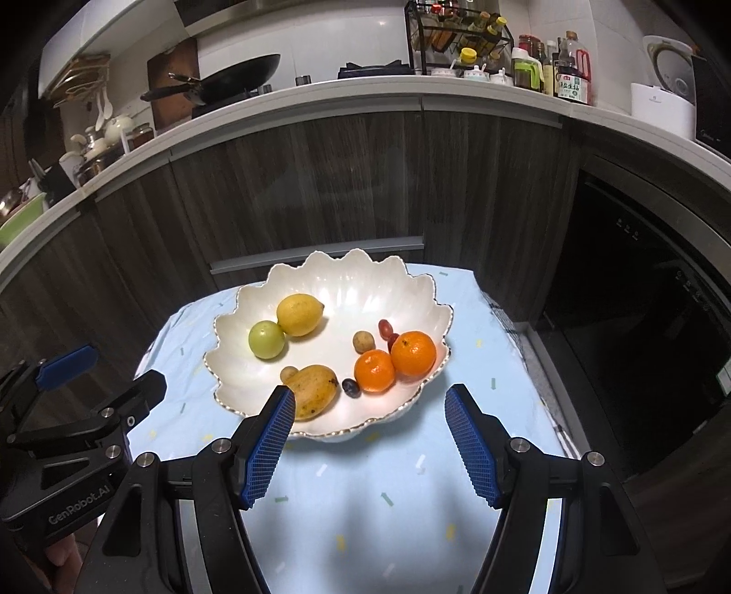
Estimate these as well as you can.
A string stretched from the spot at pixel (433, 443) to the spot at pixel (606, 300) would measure 0.559 m.
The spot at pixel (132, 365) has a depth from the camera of 0.693 m.
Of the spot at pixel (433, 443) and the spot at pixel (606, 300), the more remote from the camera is the spot at pixel (606, 300).
